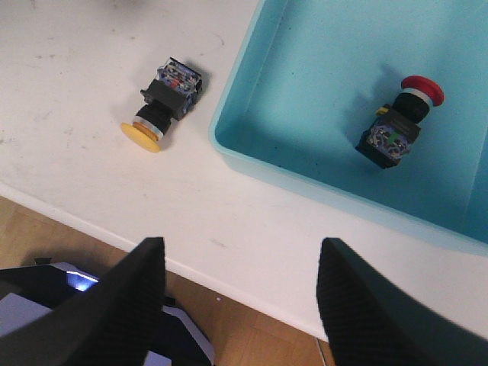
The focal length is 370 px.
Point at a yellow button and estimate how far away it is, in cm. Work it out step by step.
Position in the image: (142, 140)
Endpoints: (120, 125), (159, 151)
Size in the image = sqrt((159 - 120)**2 + (151 - 125)**2) = 47 px
Real size ~ 3.8 cm
Depth = focal length * real size / size in the image = 370 * 3.8 / 47 = 29.9 cm
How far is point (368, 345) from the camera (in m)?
0.067
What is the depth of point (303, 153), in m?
0.340
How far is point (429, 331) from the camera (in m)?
0.068
